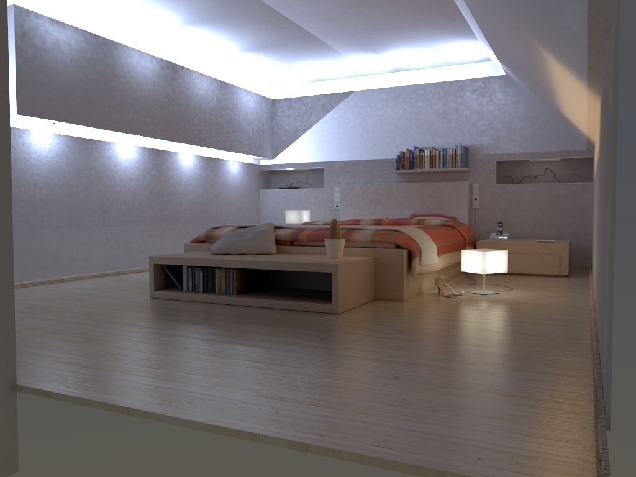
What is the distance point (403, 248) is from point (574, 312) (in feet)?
3.88

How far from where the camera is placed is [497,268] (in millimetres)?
4135

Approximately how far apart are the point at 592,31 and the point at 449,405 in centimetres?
148

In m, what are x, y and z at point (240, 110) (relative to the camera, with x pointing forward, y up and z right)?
(6.95, 1.61, -0.98)

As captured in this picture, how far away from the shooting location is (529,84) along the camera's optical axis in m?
5.26

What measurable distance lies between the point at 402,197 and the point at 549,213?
1701mm

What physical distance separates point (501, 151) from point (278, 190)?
9.86ft

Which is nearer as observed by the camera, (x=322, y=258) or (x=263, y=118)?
(x=322, y=258)

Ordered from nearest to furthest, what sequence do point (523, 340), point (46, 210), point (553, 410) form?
1. point (553, 410)
2. point (523, 340)
3. point (46, 210)

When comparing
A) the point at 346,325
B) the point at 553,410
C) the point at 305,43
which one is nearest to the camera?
the point at 553,410

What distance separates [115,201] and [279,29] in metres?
2.32

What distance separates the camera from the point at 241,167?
739 centimetres

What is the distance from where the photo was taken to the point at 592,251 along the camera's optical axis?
4.93 m

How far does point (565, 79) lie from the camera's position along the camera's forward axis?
3.42 m

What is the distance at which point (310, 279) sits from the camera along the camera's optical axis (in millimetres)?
4023

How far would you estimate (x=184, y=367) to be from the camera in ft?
7.17

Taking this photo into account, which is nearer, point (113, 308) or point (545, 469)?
point (545, 469)

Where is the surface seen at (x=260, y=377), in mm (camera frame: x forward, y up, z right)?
(2044, -517, -213)

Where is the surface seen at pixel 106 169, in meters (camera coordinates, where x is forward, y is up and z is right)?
(5.32, 0.66, -2.04)

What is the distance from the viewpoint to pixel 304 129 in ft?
24.6

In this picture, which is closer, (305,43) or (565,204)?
(305,43)

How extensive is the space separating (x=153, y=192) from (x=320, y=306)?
10.6 ft

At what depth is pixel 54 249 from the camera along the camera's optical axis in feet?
15.8
